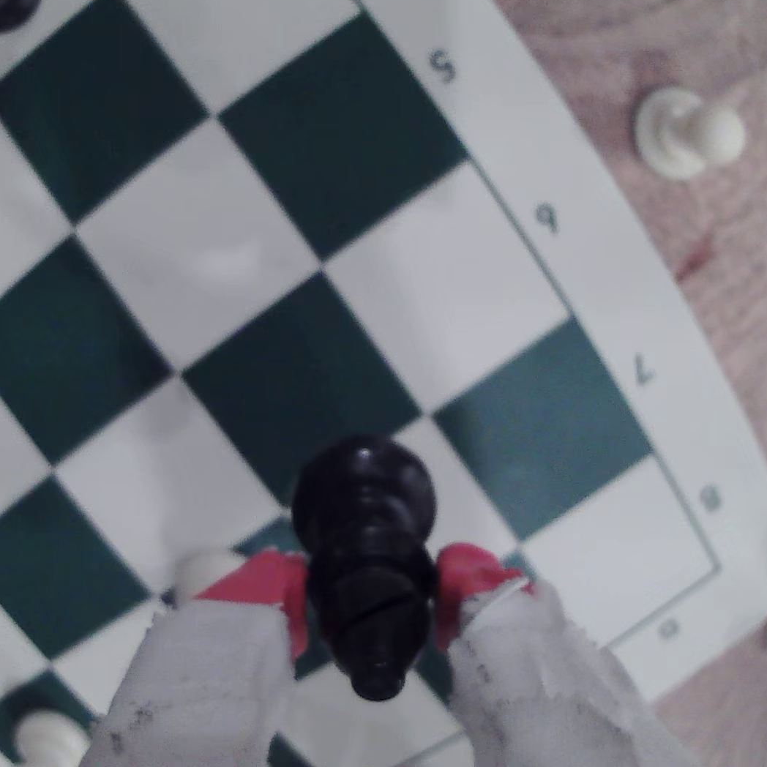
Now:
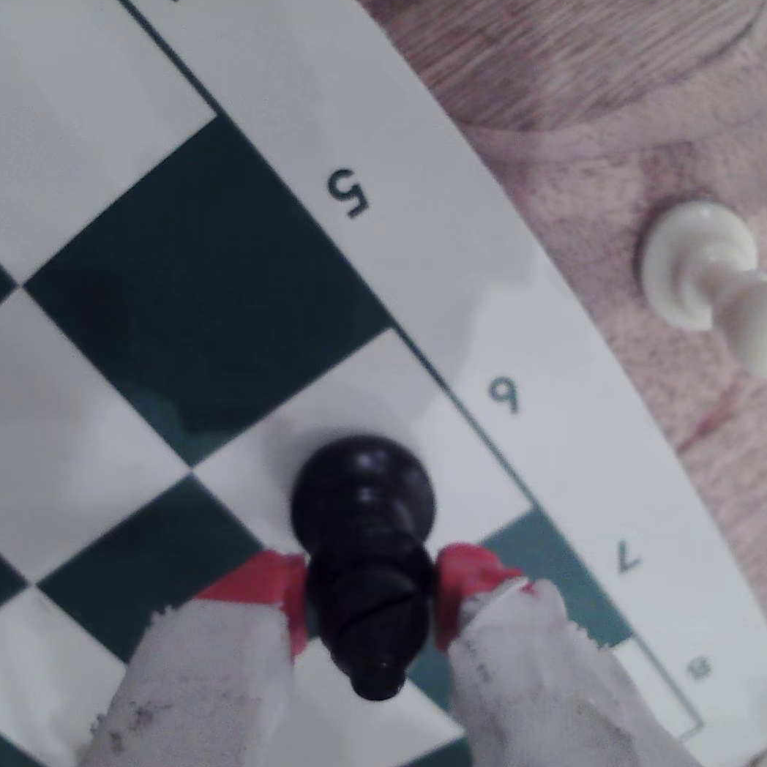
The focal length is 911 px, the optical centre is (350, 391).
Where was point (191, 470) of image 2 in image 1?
[315, 264]
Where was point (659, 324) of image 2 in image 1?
[651, 177]
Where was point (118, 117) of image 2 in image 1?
[291, 6]
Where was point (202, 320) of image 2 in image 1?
[336, 147]
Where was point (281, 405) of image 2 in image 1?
[387, 214]
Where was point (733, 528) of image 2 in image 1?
[725, 357]
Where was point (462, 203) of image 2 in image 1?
[514, 79]
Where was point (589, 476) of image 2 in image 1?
[609, 290]
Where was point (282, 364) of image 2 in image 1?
[390, 183]
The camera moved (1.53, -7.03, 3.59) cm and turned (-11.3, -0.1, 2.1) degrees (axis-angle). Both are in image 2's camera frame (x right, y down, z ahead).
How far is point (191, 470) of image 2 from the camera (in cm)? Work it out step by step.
Match in image 1: (315, 264)
Lens distortion: small
With the camera's turn undone = (315, 264) rotated by (11.3, 0.1, -2.1) degrees = (307, 75)
Disparity in y = 75 − 470 = -395 px
Pixels from centre = 75 − 391 = -316 px
Depth = (focal length × move down − pixels from centre × move ahead) ÷ disparity = (911 × (-7.03) − (-316) × 3.59) ÷ (-395) = (-6404.33 − (-1134.44)) ÷ (-395) = -5269.89 ÷ (-395) = 13.3 cm
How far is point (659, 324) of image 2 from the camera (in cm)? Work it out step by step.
Match in image 1: (651, 177)
Lens distortion: too large to triangulate
Depth by eye ≈ 12.6 cm
